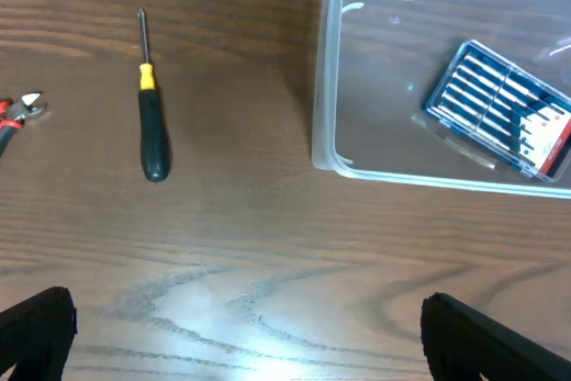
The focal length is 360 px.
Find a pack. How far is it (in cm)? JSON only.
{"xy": [507, 109], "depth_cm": 32.4}
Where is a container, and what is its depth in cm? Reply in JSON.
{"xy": [326, 118], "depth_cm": 31.7}
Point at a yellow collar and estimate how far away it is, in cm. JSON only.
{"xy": [147, 77], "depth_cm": 30.5}
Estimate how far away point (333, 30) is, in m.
0.32
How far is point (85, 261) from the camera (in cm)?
30.5
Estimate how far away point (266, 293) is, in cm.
31.2
